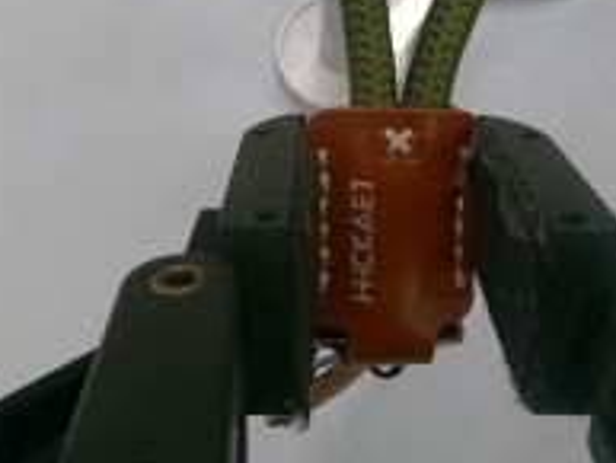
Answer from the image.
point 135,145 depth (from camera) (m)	0.314
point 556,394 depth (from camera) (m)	0.080
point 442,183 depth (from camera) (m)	0.098
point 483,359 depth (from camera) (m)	0.299
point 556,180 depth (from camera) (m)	0.084
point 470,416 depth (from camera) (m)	0.295
